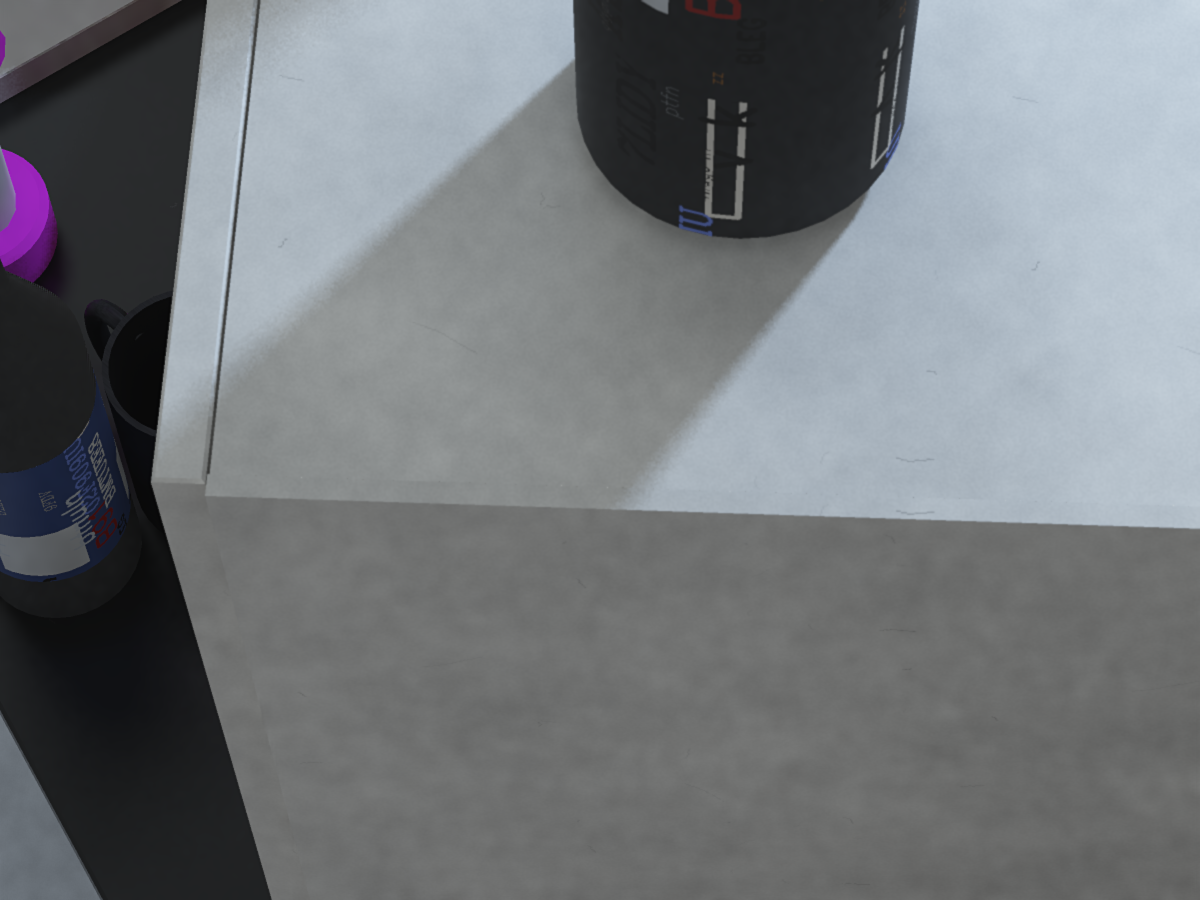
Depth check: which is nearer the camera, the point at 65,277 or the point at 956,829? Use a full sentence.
Of the point at 65,277 and the point at 956,829, nearest the camera position is the point at 956,829.
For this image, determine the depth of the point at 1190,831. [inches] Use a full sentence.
From the viewpoint of this photo, the point at 1190,831 is 40.9 inches away.
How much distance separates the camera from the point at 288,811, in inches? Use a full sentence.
Along the camera's viewing axis, the point at 288,811 is 41.6 inches out.
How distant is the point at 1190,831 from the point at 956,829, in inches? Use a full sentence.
The actual distance between the point at 956,829 and the point at 1190,831 is close to 2.8 inches.
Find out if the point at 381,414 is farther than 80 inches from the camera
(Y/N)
N
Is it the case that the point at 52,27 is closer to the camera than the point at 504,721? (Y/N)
N
